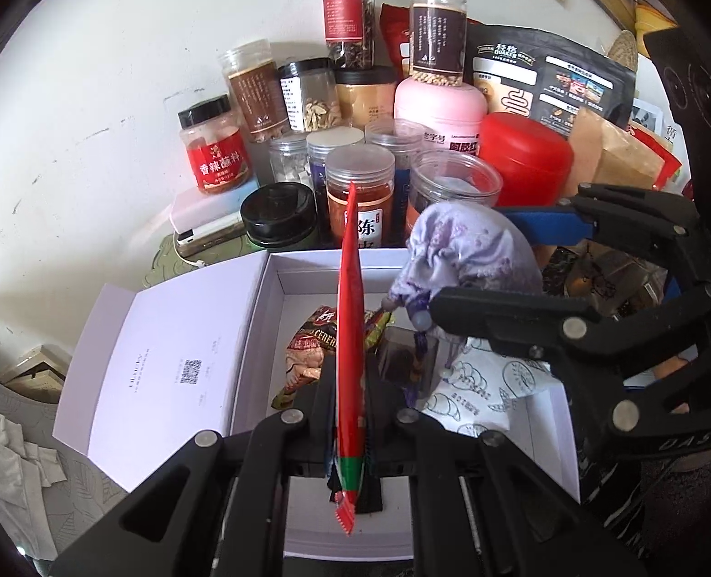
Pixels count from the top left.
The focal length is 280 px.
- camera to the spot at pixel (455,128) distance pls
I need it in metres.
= 0.240
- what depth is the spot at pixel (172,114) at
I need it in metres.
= 0.237
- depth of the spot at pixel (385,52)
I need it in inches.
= 10.0
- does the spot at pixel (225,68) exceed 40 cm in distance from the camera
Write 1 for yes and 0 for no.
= 0
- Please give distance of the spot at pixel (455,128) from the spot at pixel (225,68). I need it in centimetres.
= 25.2
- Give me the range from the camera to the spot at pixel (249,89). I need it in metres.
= 0.224
